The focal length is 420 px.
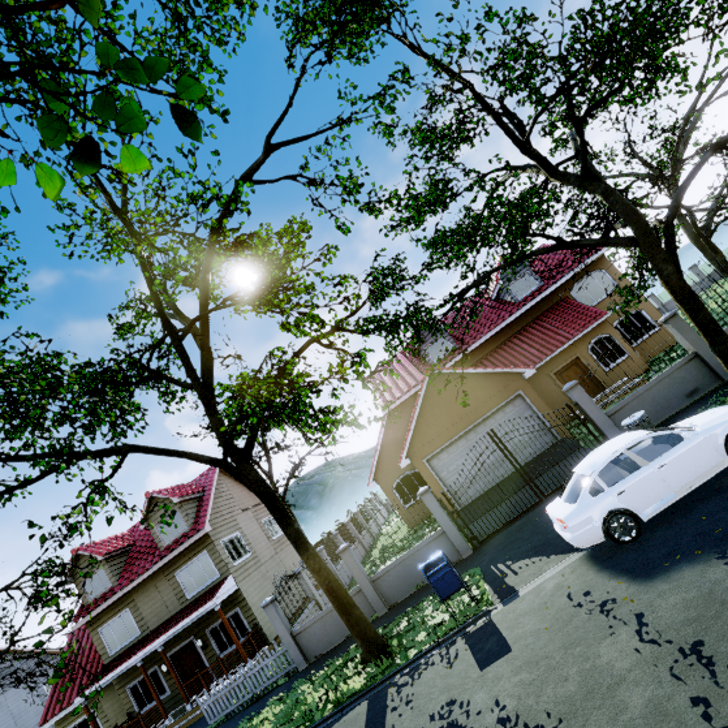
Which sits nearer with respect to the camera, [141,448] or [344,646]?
[141,448]

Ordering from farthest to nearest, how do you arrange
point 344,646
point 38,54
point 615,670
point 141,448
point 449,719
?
point 344,646 → point 141,448 → point 38,54 → point 449,719 → point 615,670

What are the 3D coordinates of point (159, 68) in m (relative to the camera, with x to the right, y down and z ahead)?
(-0.74, -1.06, 1.51)

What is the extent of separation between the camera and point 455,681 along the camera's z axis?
759 centimetres

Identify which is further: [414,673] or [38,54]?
[414,673]

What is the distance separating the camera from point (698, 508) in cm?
779

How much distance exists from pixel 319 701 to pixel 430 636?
12.0 ft

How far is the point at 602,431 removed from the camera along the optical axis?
13443mm

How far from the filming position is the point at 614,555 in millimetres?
8139

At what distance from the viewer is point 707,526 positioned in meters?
7.12

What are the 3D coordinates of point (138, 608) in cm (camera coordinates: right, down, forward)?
(-1101, 1198, 1942)

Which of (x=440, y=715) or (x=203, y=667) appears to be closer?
(x=440, y=715)

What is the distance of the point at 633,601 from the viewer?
21.5ft

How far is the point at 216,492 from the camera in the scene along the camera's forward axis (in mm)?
22419

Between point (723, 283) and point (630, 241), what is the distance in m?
30.7

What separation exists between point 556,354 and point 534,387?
2009 millimetres

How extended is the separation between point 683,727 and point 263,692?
1413 cm

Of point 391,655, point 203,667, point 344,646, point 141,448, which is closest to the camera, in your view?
point 141,448

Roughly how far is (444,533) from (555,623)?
21.1 feet

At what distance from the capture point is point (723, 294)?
2710cm

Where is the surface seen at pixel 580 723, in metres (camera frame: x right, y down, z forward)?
(2.66, 4.45, 5.09)

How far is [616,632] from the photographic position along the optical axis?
615cm

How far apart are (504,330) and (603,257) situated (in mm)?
6715
